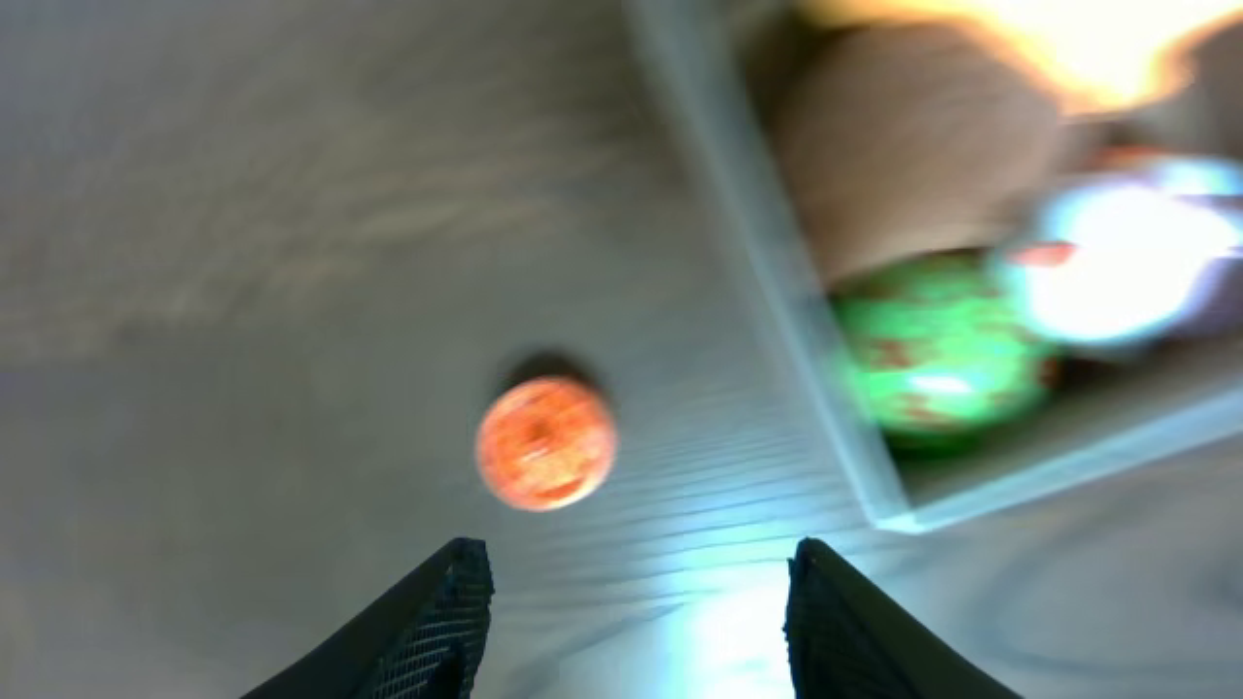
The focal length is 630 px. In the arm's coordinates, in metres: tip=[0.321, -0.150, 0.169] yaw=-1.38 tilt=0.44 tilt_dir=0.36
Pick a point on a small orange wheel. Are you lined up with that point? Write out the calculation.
Small orange wheel: pixel (546, 443)
Spot straight below the gripper: (654, 419)
Gap right in the image ≈ -0.041 m
Gap up in the image ≈ -0.007 m
Image right, in the arm's axes = (cos(yaw), sin(yaw)) = (cos(-1.38), sin(-1.38)) = (0.190, -0.982)
Image up, in the arm's axes = (-sin(yaw), cos(yaw)) = (0.982, 0.190)
Move = gap right × image right + gap up × image up = -0.041 × (0.190, -0.982) + (-0.007) × (0.982, 0.190) = (-0.015, 0.039) m
Target = tip + move = (0.321, -0.150) + (-0.015, 0.039) = (0.306, -0.111) m
Distance to move = √((-0.015)² + 0.039²) = 0.042 m
Lined up (within 0.02 m)? 0.042 ≥ 0.02, so no
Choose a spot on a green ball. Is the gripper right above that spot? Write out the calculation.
Green ball: pixel (952, 366)
Spot straight below the gripper: (654, 419)
Gap right in the image ≈ 0.088 m
Gap up in the image ≈ 0.029 m
Image right, in the arm's axes = (cos(yaw), sin(yaw)) = (cos(-1.38), sin(-1.38)) = (0.190, -0.982)
Image up, in the arm's axes = (-sin(yaw), cos(yaw)) = (0.982, 0.190)
Move = gap right × image right + gap up × image up = 0.088 × (0.190, -0.982) + 0.029 × (0.982, 0.190) = (0.045, -0.081) m
Target = tip + move = (0.321, -0.150) + (0.045, -0.081) = (0.366, -0.231) m
Distance to move = √(0.045² + (-0.081)²) = 0.093 m
Lined up (within 0.02 m)? 0.093 ≥ 0.02, so no
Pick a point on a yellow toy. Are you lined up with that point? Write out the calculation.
Yellow toy: pixel (1098, 49)
Spot straight below the gripper: (654, 419)
Gap right in the image ≈ 0.137 m
Gap up in the image ≈ 0.126 m
Image right, in the arm's axes = (cos(yaw), sin(yaw)) = (cos(-1.38), sin(-1.38)) = (0.190, -0.982)
Image up, in the arm's axes = (-sin(yaw), cos(yaw)) = (0.982, 0.190)
Move = gap right × image right + gap up × image up = 0.137 × (0.190, -0.982) + 0.126 × (0.982, 0.190) = (0.150, -0.111) m
Target = tip + move = (0.321, -0.150) + (0.150, -0.111) = (0.471, -0.261) m
Distance to move = √(0.150² + (-0.111)²) = 0.187 m
Lined up (within 0.02 m)? 0.187 ≥ 0.02, so no
